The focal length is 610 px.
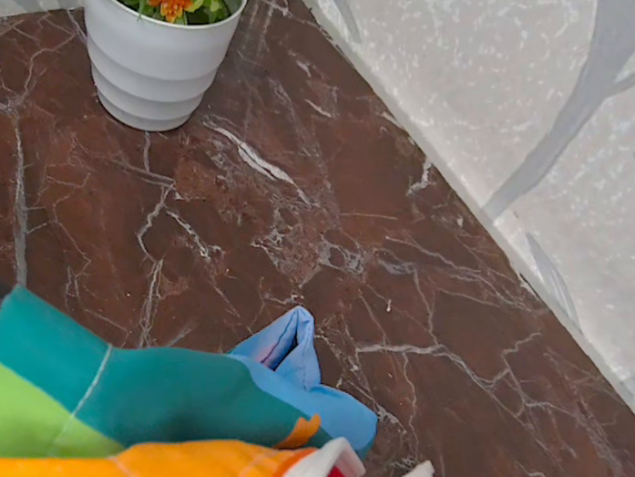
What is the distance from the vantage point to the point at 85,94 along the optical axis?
54.7cm

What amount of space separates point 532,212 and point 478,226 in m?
0.055

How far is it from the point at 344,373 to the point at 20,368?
390 mm

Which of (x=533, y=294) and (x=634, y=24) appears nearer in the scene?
(x=634, y=24)

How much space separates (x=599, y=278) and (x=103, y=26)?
0.482 m

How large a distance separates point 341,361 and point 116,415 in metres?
0.382

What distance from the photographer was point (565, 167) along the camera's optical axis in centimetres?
61.7

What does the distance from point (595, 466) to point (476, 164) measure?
30.0cm

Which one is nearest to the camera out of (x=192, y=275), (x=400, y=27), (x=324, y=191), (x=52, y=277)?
(x=52, y=277)

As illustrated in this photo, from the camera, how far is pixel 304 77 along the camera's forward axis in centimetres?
67.9

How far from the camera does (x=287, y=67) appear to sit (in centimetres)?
67.7

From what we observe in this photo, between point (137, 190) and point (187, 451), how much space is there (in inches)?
16.73

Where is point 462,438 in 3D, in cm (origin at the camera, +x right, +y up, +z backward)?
(10.9, -14.7, -48.4)

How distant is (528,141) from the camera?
2.093 feet

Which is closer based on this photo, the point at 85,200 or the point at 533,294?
the point at 85,200

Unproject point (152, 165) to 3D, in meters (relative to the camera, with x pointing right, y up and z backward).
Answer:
(-0.146, 0.057, -0.527)

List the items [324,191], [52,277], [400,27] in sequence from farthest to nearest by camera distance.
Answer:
[400,27] > [324,191] > [52,277]

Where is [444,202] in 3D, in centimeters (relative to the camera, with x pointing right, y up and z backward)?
(11.9, 2.9, -64.1)

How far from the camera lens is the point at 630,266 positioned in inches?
23.31

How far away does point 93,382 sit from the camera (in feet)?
0.350

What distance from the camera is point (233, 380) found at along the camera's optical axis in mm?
136

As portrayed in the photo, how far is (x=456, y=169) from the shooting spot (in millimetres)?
697

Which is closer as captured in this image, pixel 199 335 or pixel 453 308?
pixel 199 335
